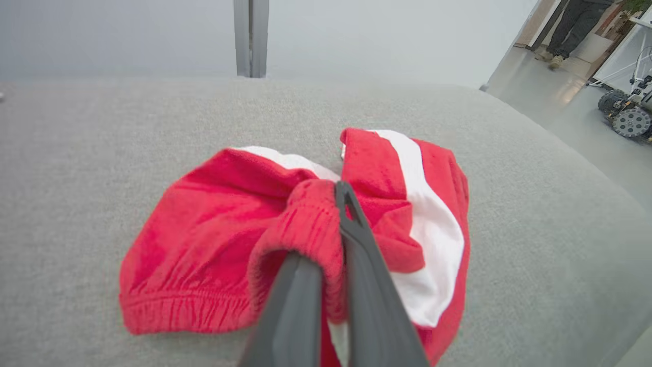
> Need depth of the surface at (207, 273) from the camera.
13.5 cm
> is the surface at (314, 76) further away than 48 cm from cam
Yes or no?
yes
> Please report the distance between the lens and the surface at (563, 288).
22.3 cm
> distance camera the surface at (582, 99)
237.1 cm
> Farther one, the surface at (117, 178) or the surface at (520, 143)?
the surface at (520, 143)
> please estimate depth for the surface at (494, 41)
89.6 cm
